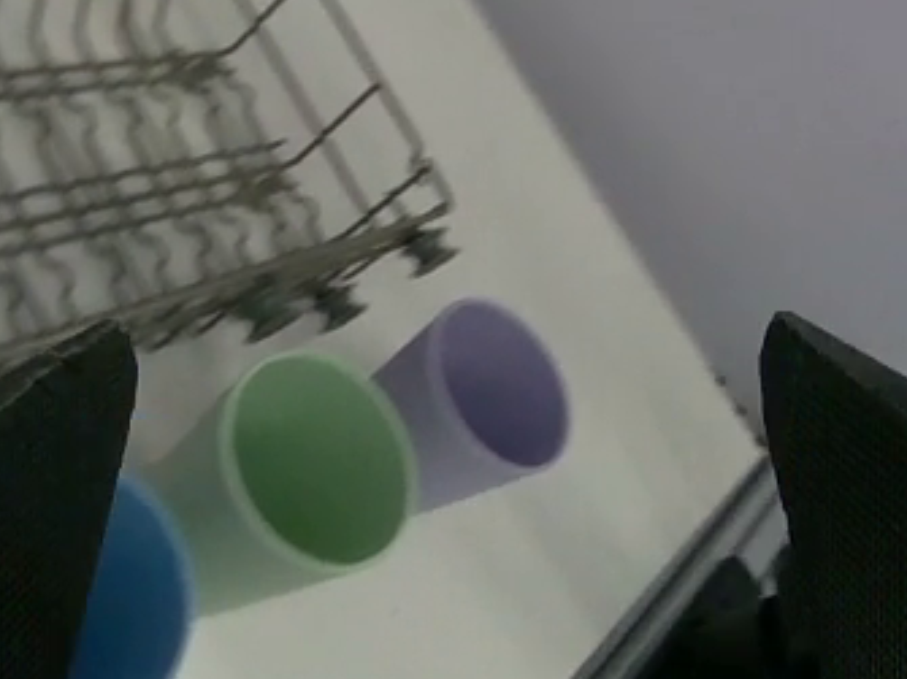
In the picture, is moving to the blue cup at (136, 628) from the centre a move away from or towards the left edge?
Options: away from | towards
towards
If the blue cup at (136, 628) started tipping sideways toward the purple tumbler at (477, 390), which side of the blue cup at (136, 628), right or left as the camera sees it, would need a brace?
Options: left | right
right
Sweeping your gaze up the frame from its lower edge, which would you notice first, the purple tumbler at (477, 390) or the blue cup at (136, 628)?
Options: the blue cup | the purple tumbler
the blue cup
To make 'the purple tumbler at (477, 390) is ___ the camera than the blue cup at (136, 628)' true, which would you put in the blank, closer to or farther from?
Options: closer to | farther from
farther from
